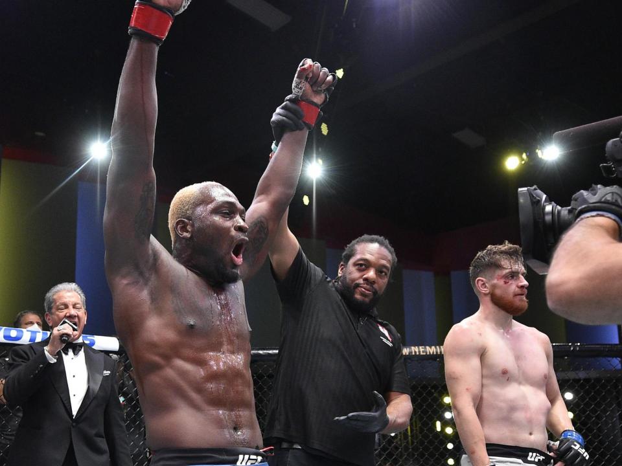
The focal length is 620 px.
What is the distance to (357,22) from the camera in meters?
5.34

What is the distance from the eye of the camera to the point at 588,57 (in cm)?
607

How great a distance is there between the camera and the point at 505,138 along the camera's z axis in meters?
8.19

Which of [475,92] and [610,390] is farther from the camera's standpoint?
[475,92]

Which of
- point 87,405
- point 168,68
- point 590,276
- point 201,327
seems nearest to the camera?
point 590,276

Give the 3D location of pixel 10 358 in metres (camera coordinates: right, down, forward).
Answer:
(-1.31, 0.55, 2.71)

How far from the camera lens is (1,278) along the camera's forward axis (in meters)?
5.68

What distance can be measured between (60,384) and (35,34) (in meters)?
3.79

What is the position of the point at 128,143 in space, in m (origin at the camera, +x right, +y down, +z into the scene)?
(-0.44, -0.22, 1.49)

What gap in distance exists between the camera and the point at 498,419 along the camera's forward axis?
2.65 meters

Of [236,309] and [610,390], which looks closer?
[236,309]

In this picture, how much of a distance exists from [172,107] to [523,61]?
3.68m

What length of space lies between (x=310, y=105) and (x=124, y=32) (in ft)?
13.4

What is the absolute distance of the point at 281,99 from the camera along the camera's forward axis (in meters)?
6.64

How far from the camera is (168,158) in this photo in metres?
7.16

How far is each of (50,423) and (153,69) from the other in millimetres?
1687

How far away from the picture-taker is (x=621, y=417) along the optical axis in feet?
12.1

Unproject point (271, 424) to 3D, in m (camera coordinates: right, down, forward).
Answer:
(-0.14, 0.68, 2.22)

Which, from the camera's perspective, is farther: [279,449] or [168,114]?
[168,114]

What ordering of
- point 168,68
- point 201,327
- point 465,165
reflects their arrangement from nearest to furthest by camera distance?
point 201,327
point 168,68
point 465,165

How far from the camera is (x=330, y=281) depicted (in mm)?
2578

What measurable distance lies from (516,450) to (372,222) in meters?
7.76

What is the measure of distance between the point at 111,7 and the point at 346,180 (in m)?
4.71
